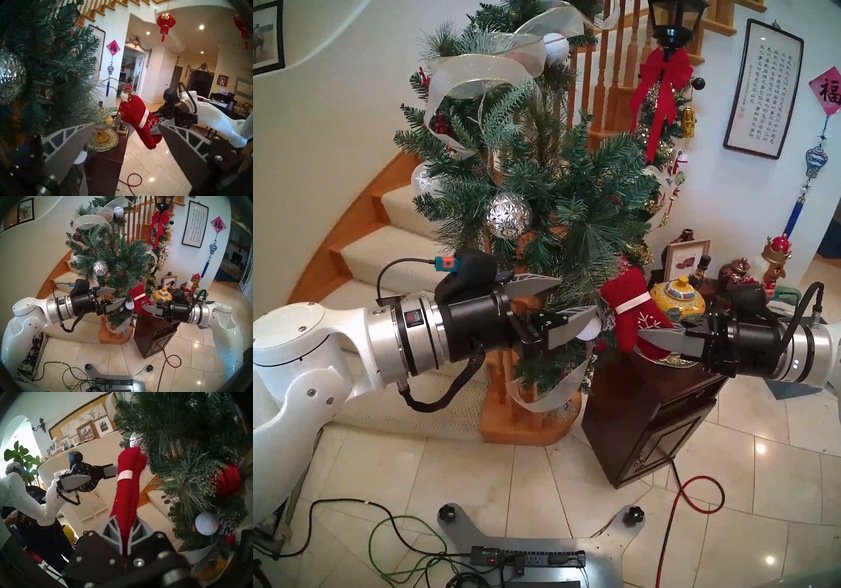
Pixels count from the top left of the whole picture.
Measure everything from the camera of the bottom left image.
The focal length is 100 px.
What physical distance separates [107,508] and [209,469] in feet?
5.239

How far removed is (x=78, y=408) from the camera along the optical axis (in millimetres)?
1456

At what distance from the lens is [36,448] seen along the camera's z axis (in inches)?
70.14

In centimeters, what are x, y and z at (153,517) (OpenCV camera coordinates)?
(42.4, 42.3, 140.1)

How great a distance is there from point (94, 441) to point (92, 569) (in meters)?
1.600

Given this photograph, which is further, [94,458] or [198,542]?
[94,458]

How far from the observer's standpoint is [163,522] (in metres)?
1.244

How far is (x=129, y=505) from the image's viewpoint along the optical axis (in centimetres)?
9.1

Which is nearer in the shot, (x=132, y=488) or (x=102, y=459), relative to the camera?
(x=132, y=488)

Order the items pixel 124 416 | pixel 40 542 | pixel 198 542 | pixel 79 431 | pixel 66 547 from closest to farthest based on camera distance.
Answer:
pixel 124 416
pixel 198 542
pixel 40 542
pixel 66 547
pixel 79 431

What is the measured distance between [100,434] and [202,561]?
1.886 metres

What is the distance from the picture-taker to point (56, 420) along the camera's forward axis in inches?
60.37

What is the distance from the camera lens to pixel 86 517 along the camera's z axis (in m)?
1.560

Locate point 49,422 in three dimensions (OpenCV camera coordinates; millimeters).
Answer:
(-1493, -1326, 1545)

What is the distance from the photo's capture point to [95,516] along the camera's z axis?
5.280ft

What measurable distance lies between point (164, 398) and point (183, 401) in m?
0.045

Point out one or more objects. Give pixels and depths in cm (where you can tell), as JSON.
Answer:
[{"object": "white snowy ball", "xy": [206, 523], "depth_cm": 22.3}, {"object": "garland", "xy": [191, 446]}, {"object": "mitten", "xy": [127, 487], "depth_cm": 9.6}]

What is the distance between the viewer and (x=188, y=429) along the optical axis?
0.625 feet
